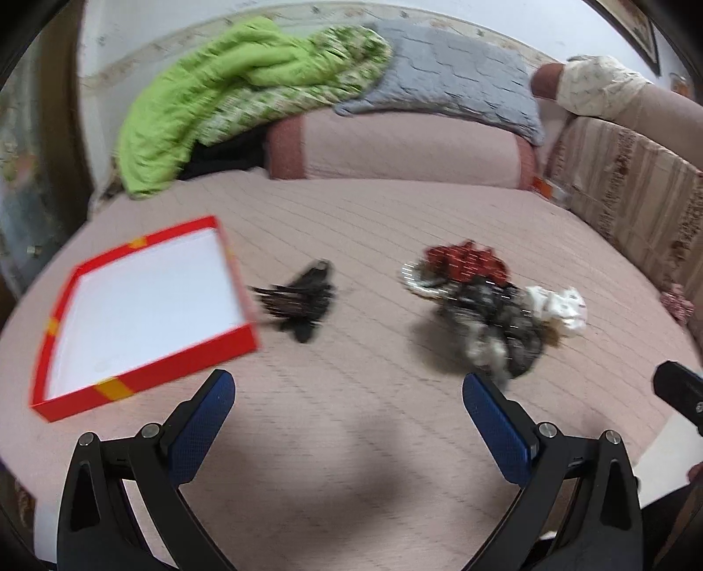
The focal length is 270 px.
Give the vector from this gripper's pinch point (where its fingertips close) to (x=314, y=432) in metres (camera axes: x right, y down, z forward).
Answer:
(-0.023, 0.058, 0.032)

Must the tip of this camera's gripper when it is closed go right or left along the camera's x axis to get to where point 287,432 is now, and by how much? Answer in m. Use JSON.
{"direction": "left", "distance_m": 0.042}

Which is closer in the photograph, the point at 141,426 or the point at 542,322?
the point at 141,426

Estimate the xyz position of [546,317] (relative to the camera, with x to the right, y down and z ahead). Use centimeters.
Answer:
(18.3, 2.3, 20.2)

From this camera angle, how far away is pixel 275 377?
7.65 inches

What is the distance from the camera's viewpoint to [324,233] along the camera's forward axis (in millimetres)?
375

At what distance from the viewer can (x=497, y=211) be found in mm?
495

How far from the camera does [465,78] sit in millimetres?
535

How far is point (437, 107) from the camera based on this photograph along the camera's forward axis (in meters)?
0.57

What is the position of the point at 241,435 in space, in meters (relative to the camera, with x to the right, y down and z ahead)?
(-0.074, 0.097, 0.155)

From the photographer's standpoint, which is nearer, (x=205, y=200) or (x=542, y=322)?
(x=542, y=322)

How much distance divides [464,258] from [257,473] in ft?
0.85

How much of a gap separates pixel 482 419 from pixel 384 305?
0.606ft

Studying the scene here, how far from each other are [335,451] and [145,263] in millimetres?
337

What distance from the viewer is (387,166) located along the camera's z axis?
618 mm

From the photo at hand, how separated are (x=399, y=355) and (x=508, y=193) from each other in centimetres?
64.1

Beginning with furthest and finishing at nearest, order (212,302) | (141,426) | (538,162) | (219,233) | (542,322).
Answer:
(538,162) > (219,233) > (212,302) > (542,322) > (141,426)

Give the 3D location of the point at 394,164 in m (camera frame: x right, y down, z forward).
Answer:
(0.112, -0.322, 0.617)

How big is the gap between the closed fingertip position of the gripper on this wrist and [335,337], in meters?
0.10

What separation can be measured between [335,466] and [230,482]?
0.07 meters

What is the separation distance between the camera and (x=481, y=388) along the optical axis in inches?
3.44

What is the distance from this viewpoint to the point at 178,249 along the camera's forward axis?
320 mm

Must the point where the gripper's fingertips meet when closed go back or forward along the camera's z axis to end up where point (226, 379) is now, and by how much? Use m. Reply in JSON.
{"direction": "back", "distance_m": 0.032}

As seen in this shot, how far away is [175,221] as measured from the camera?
412 millimetres

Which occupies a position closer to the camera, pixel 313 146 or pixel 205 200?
pixel 205 200

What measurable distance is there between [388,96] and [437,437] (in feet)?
2.26

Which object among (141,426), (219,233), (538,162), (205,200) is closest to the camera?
(141,426)
